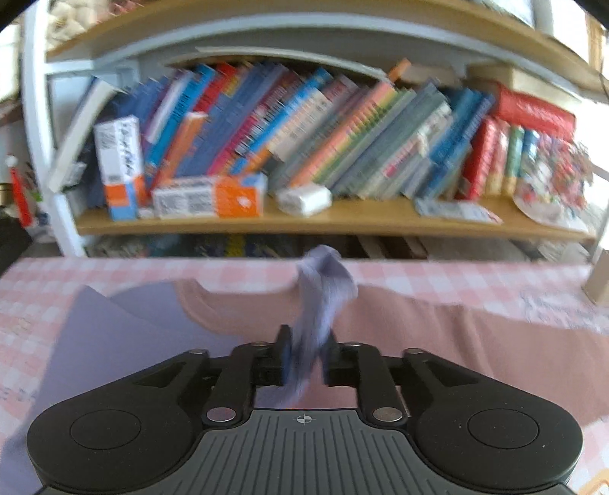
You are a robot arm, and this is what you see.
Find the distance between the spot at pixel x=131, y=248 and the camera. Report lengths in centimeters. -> Close to 40.4 cm.
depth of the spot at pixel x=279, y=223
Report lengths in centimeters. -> 33.8 cm, roughly.
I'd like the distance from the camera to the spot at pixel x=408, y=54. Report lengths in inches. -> The spot at pixel x=408, y=54 sits about 14.8 in away.
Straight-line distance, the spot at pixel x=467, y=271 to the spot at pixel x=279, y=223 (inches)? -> The distance is about 9.4 in.
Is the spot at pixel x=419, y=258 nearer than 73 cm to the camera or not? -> Yes
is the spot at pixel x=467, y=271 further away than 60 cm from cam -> No
